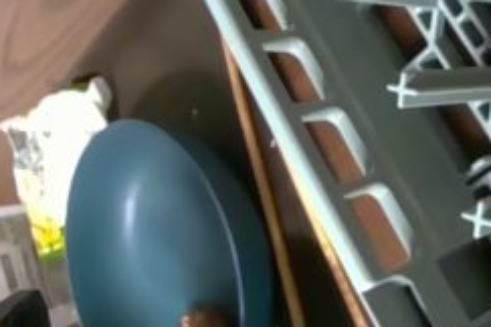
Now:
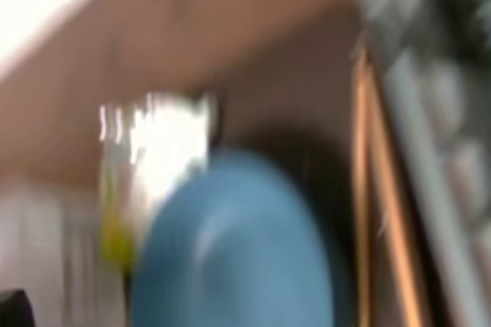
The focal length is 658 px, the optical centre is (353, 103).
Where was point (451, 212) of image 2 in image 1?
[278, 105]
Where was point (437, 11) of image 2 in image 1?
out of view
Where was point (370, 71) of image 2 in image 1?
hidden
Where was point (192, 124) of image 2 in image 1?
[84, 102]
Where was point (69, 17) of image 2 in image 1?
out of view
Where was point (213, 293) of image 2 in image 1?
[148, 257]
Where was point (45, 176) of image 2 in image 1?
out of view
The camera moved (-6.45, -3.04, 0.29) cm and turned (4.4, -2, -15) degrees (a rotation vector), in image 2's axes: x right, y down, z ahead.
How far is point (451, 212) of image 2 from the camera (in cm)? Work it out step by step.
Match in image 1: (278, 105)
Lens distortion: small
Without the rotation = (278, 105) rotated by (-4.4, 2, 15) degrees = (296, 138)
Shift in x = 296 − 451 = -155 px
Pixels from centre = 296 − 353 = -57 px
Depth = (focal length × move right − pixels from centre × move ahead) ÷ shift = (658 × (-6.45) − (-57) × 0.29) ÷ (-155) = (-4244.1 − (-16.53)) ÷ (-155) = -4227.57 ÷ (-155) = 27.3 cm
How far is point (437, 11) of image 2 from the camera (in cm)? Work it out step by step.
Match in image 1: out of view, so can't triangulate
Depth by eye ≈ 34.2 cm
